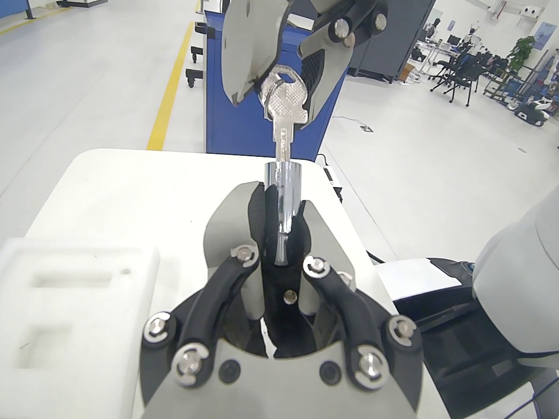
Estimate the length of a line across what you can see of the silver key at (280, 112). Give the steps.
True span ≈ 1.9 cm
Opposite edges: (265, 117), (302, 107)
Span in the image = √((302 − 265)² + (117 − 107)²) = 38 px
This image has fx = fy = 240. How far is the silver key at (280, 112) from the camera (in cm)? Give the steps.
Depth = focal length × true span ÷ span in the image = 240 × 1.9 ÷ 38 = 12.0 cm
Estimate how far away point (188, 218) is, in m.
0.45
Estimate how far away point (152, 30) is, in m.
3.75
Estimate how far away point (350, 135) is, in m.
2.52
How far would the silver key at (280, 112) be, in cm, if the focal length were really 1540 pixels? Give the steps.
Depth = focal length × true span ÷ span in the image = 1540 × 1.9 ÷ 38 = 77.0 cm
